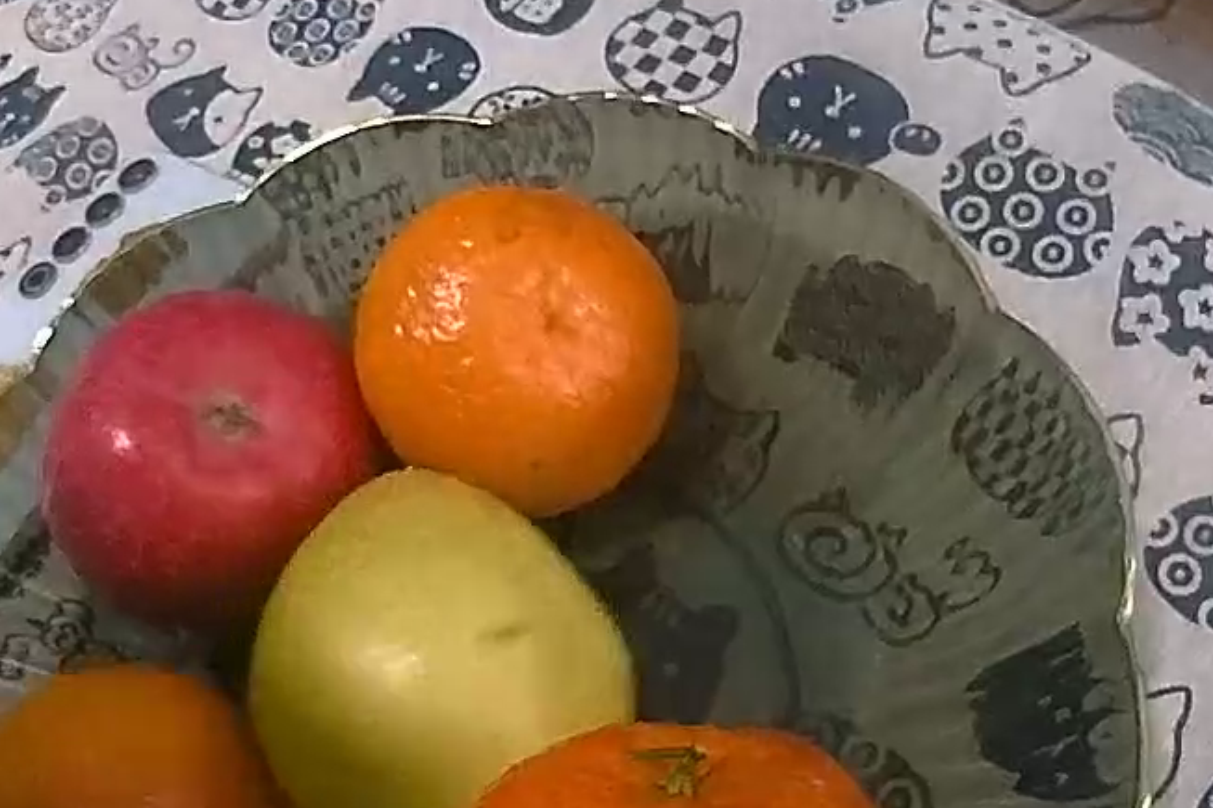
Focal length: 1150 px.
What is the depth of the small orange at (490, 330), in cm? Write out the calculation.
Actual size ≈ 6.4 cm
Edge pixels: (367, 277), (669, 407)
Apparent size = √((669 - 367)² + (407 - 277)²) = 329 px
Distance from the camera = focal length · actual size / apparent size = 1150 · 6.4 / 329 = 22.4 cm
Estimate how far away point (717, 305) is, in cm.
25.9
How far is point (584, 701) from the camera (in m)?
0.183
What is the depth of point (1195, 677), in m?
0.199
